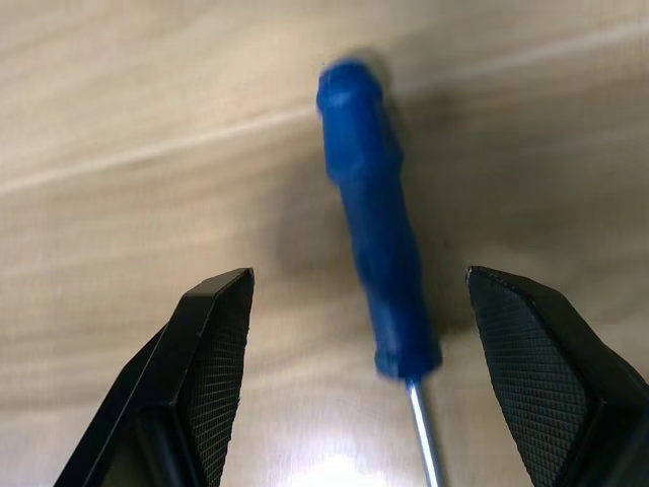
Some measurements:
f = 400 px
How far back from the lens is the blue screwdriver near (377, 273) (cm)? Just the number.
11.2
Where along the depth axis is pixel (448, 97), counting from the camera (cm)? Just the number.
12.5
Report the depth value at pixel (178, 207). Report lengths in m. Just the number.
0.141
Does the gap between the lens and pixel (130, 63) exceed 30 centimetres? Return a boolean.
false
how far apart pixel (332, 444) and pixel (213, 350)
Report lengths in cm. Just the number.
7.0
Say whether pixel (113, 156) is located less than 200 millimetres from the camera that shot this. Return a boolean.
true
